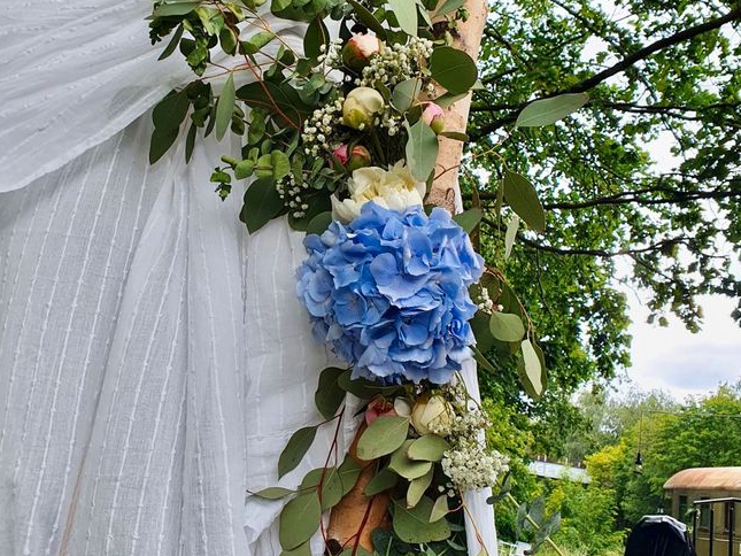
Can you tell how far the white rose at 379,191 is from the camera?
99cm
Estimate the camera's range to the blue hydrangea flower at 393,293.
92cm
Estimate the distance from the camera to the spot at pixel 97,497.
99cm
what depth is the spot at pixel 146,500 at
98cm
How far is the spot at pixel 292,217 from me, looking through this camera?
105cm
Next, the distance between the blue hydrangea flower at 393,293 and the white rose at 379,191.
12cm
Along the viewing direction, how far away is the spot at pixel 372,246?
94cm
